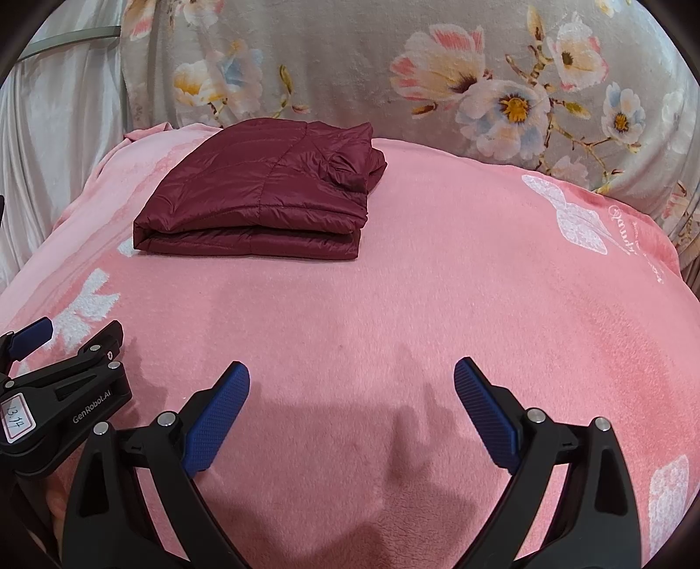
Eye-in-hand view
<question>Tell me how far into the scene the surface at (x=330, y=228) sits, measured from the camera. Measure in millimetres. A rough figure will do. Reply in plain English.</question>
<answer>Maybe 214 millimetres.</answer>
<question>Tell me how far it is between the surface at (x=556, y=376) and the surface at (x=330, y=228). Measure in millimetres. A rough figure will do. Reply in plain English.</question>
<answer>The distance is about 213 millimetres.</answer>
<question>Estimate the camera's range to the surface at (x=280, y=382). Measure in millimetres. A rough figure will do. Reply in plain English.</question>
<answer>142 millimetres from the camera.</answer>
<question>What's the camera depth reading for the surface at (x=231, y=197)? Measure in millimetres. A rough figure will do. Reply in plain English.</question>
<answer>The depth is 211 millimetres.</answer>
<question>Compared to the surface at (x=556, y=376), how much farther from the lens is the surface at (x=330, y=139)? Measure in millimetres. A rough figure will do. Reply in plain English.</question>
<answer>Estimated 139 millimetres.</answer>
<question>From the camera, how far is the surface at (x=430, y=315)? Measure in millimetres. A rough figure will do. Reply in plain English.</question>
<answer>That's 185 millimetres.</answer>
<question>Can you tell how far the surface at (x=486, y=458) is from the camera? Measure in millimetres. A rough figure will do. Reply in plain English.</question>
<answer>I'd say 108 millimetres.</answer>
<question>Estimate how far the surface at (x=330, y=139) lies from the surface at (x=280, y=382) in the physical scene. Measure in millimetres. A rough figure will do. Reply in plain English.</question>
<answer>Best guess: 268 millimetres.</answer>
